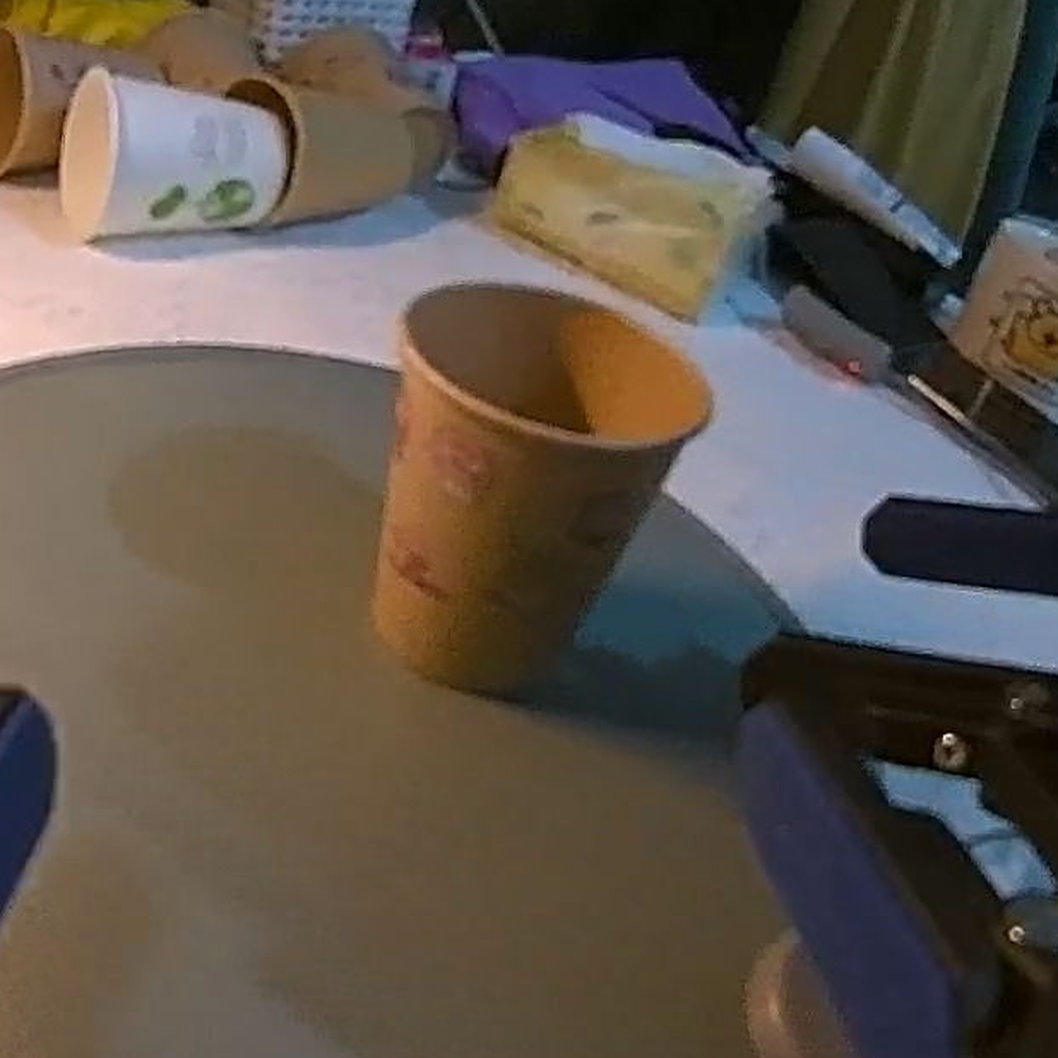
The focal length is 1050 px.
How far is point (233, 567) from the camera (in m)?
0.275
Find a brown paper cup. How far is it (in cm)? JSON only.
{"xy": [552, 389], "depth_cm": 27.0}
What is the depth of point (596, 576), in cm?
23.7
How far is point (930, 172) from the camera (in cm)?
108.8
